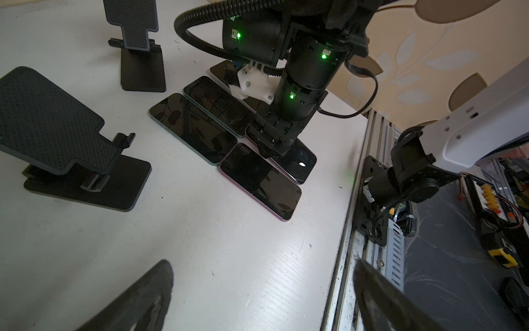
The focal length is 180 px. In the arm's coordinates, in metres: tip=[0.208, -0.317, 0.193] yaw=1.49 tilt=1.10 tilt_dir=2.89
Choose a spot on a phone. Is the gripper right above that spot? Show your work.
Phone: pixel (177, 114)
Spot straight below the gripper: (216, 290)
Gap right in the image: about -0.104 m
Gap up in the image: about 0.244 m
Image right, in the arm's axes = (cos(yaw), sin(yaw)) = (cos(1.49), sin(1.49)) = (0.081, 0.997)
Image up, in the arm's axes = (-sin(yaw), cos(yaw)) = (-0.997, 0.081)
Move = gap right * image right + gap up * image up = -0.104 * (0.081, 0.997) + 0.244 * (-0.997, 0.081) = (-0.252, -0.084) m
New position = tip + move = (0.208, -0.317) + (-0.252, -0.084) = (-0.044, -0.401) m
Distance to move = sqrt((-0.252)^2 + (-0.084)^2) = 0.266 m
Lined up (within 0.02 m)? 0.266 >= 0.02, so no
